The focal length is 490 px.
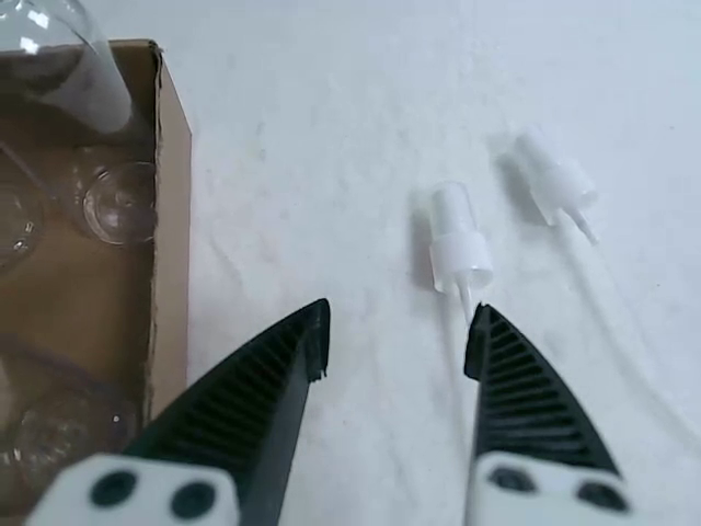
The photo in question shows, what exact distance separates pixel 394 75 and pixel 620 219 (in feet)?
0.411

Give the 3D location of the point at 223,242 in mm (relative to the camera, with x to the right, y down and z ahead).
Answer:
(-56, -8, 202)

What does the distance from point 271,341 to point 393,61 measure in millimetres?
185

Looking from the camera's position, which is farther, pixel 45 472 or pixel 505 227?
pixel 505 227

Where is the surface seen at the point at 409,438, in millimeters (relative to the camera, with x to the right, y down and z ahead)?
(17, 61, 172)

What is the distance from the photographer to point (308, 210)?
210 millimetres

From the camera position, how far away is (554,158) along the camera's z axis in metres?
0.206

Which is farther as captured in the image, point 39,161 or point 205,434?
point 39,161

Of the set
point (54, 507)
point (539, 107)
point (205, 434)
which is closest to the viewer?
point (54, 507)

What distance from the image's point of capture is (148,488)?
72 millimetres

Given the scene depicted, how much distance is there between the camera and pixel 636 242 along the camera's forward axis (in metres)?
0.211

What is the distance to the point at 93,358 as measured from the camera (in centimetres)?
17.8

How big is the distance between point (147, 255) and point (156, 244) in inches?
2.23

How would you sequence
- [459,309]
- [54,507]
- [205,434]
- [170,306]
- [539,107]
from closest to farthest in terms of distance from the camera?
1. [54,507]
2. [205,434]
3. [170,306]
4. [459,309]
5. [539,107]

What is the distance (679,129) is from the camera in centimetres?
24.0

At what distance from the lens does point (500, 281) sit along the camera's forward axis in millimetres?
200

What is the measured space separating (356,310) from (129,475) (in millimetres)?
123

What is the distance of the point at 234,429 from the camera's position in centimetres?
8.9

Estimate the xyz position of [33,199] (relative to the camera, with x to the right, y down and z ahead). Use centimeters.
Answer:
(-13.3, -2.6, 20.0)

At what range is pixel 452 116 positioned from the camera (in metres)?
0.237

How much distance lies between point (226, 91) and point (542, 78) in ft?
0.514

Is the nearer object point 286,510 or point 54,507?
point 54,507

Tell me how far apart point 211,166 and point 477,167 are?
0.118 meters
